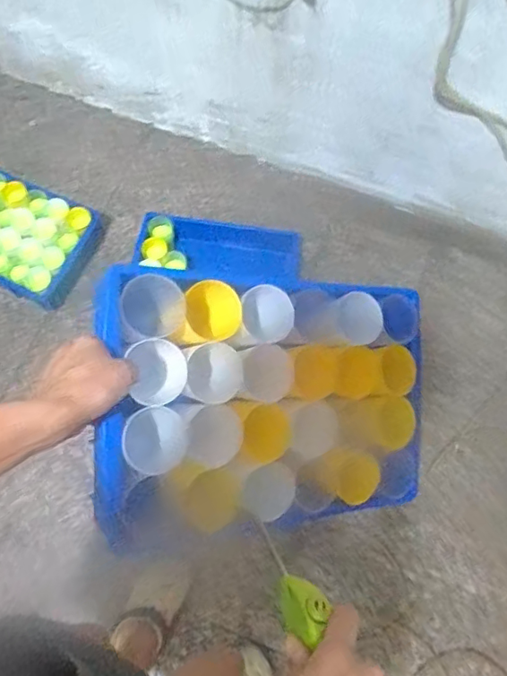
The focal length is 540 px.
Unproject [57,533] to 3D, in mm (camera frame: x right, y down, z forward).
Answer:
(-431, 429, 1192)

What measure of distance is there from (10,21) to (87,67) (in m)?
0.22

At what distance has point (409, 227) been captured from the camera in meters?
1.56

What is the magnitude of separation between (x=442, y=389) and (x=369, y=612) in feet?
1.87

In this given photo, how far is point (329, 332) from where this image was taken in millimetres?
642

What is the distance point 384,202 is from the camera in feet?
5.21

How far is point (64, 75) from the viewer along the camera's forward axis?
1.59 m

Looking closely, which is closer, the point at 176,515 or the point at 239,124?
the point at 176,515

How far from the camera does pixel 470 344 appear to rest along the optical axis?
1451 millimetres

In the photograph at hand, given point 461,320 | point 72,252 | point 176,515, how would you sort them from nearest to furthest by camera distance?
point 176,515
point 72,252
point 461,320

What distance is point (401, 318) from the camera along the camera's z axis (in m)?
0.69

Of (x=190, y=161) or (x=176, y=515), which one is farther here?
(x=190, y=161)

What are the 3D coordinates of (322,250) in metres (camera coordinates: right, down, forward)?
(0.196, -0.247, 1.527)

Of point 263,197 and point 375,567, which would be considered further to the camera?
point 263,197

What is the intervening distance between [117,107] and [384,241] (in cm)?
89.9

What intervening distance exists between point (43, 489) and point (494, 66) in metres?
1.39

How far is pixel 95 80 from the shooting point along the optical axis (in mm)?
1590

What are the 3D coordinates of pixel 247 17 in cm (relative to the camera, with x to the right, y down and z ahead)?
(-1.4, -75.2, 127.1)

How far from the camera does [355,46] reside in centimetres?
124.7

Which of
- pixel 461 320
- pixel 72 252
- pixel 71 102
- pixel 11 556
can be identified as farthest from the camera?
pixel 71 102

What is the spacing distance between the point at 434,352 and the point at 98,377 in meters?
1.18

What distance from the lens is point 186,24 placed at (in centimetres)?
137.7

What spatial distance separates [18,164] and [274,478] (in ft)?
4.29
